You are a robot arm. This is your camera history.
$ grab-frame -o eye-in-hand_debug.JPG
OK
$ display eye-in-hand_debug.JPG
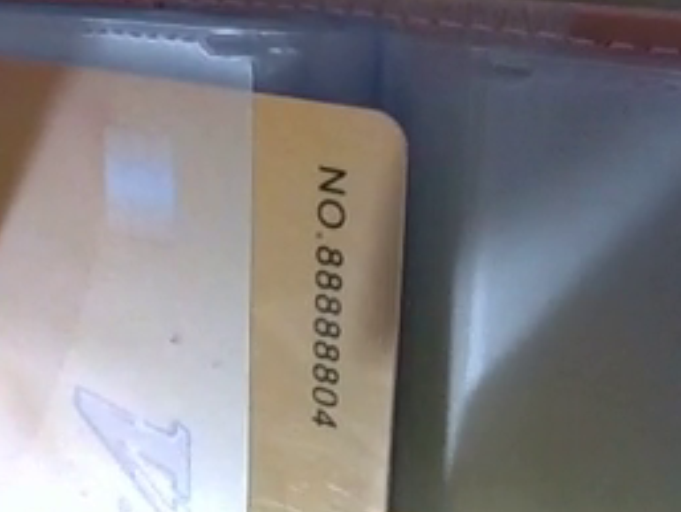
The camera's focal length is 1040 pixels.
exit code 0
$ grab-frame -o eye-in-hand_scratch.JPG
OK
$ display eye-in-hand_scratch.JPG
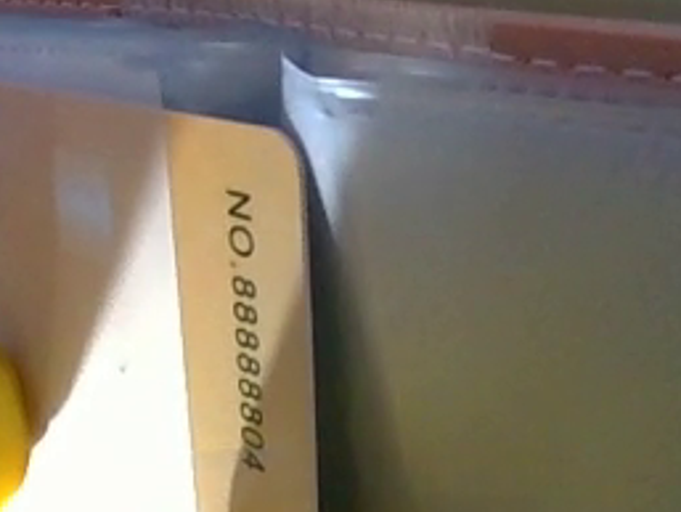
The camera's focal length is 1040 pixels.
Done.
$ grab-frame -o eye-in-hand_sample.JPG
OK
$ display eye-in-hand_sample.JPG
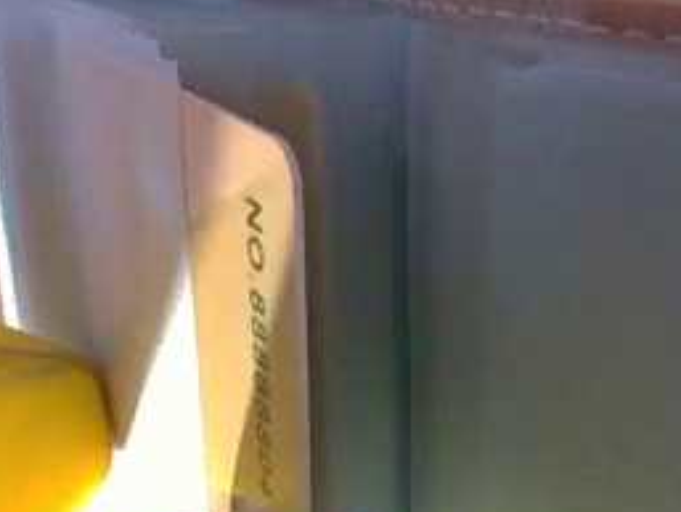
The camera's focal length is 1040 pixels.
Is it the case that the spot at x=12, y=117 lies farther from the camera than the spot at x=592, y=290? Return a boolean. True
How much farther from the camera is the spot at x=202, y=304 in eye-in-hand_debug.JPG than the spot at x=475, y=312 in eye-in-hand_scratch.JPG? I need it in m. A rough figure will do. 0.03 m.
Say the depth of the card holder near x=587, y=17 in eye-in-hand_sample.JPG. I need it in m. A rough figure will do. 0.08 m.
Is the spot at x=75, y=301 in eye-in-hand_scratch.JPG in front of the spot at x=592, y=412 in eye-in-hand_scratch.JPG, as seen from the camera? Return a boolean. False
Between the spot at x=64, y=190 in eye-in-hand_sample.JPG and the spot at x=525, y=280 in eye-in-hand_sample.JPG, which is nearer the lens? The spot at x=525, y=280 in eye-in-hand_sample.JPG.
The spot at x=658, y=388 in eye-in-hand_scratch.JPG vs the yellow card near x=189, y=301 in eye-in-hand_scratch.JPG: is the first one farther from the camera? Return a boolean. False
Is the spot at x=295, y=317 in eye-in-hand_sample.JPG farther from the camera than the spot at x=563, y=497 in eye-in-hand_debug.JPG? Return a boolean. False
